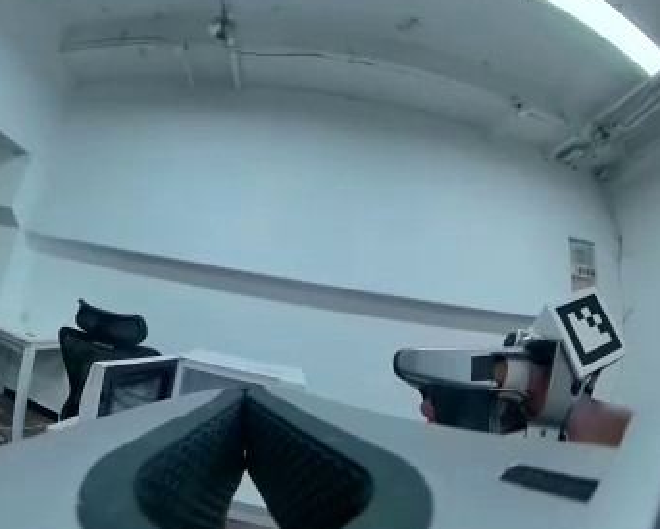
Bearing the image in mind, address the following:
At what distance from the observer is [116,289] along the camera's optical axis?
1.795 metres

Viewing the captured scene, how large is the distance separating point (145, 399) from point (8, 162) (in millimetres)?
2658

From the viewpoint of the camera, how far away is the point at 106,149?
6.037ft

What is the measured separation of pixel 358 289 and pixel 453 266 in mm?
749

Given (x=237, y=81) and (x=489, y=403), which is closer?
(x=489, y=403)

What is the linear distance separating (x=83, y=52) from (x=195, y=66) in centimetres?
110.9

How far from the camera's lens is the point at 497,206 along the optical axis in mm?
2394

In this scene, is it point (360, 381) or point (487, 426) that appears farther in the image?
point (360, 381)

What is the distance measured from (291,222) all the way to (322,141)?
2.403 ft

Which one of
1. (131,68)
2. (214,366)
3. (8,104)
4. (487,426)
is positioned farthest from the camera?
(131,68)

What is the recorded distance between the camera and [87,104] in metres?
1.872

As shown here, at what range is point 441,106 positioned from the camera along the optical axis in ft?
7.857

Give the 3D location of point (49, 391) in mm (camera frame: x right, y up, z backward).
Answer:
(-2097, -1075, -1485)

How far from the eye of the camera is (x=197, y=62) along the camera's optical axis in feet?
6.265

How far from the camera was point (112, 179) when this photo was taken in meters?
1.805

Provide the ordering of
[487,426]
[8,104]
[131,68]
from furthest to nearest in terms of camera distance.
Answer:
[131,68], [8,104], [487,426]

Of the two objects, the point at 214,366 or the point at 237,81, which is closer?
the point at 214,366

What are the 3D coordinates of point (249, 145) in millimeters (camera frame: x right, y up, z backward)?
(-591, 934, -2086)

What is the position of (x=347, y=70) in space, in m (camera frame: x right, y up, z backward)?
(0.213, 1.525, -2.096)

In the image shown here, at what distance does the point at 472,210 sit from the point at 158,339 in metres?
2.590

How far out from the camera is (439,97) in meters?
2.301

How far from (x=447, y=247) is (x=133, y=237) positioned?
2315 millimetres

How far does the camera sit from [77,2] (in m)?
1.249
